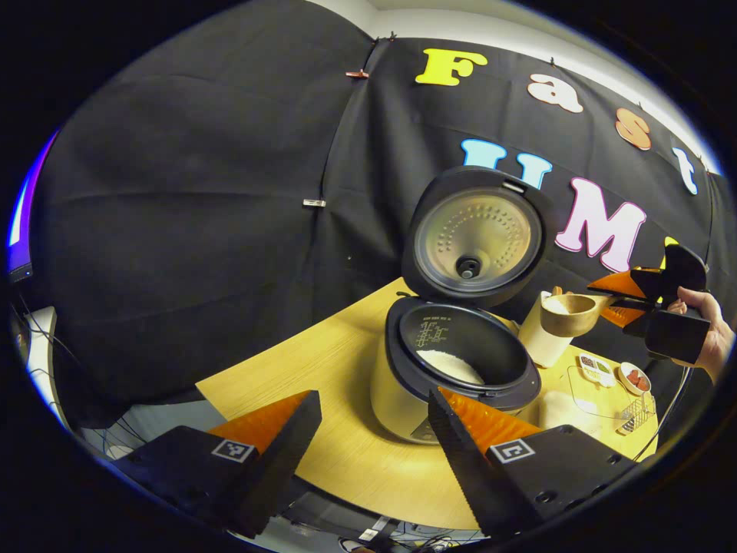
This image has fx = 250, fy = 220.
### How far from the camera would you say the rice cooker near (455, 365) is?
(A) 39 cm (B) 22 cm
(A) 39 cm

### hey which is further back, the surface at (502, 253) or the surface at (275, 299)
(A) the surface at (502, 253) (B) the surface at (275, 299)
(B) the surface at (275, 299)

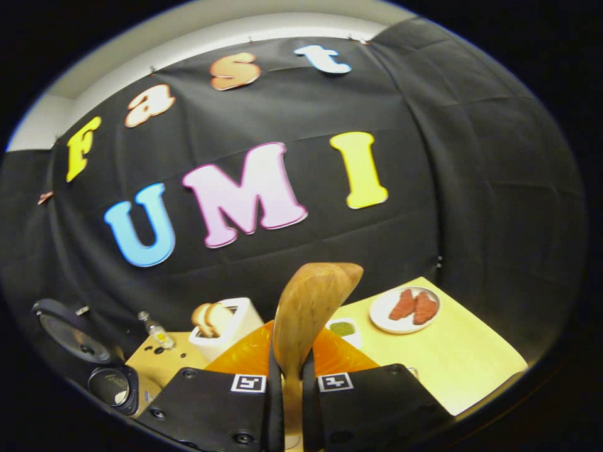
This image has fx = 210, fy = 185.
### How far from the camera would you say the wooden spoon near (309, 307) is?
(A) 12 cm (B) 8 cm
(B) 8 cm

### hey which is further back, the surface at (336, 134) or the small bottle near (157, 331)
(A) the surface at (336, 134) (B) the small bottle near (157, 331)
(A) the surface at (336, 134)

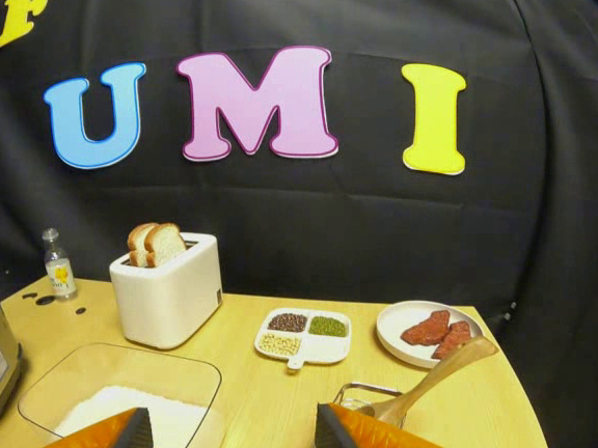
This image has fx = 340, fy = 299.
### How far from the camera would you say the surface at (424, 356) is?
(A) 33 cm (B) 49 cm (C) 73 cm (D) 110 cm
(B) 49 cm

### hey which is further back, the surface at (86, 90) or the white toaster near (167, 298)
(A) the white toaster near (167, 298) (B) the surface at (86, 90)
(B) the surface at (86, 90)

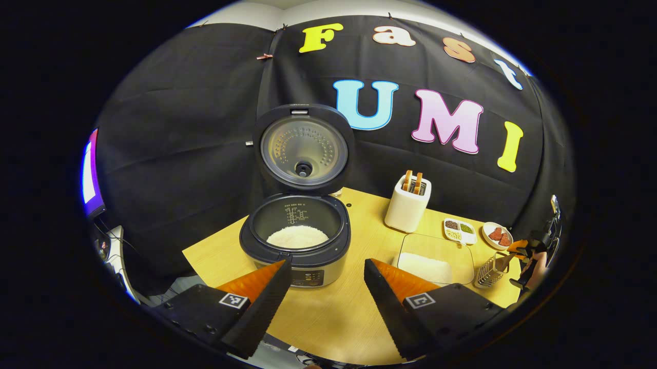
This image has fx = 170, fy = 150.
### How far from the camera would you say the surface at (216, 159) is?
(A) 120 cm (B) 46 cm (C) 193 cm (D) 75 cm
(D) 75 cm

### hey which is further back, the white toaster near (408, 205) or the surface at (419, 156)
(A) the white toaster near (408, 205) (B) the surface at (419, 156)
(B) the surface at (419, 156)

